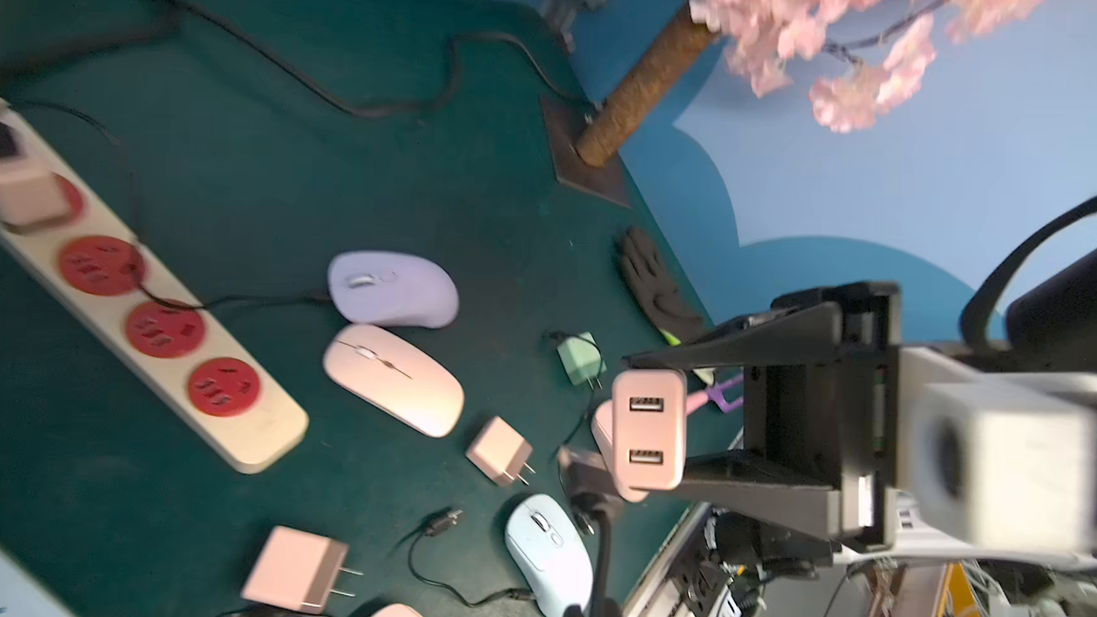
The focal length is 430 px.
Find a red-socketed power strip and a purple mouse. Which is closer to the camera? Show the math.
Red-socketed power strip: at (263, 442), depth ≈ 27.6 cm
Purple mouse: at (394, 289), depth ≈ 35.4 cm
Comparison: 27.6 < 35.4
Closer to the camera: red-socketed power strip
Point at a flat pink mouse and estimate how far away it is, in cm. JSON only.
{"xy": [394, 378], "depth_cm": 33.8}
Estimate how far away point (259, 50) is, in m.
0.37
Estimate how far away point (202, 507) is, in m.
0.27
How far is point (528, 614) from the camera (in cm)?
36.9
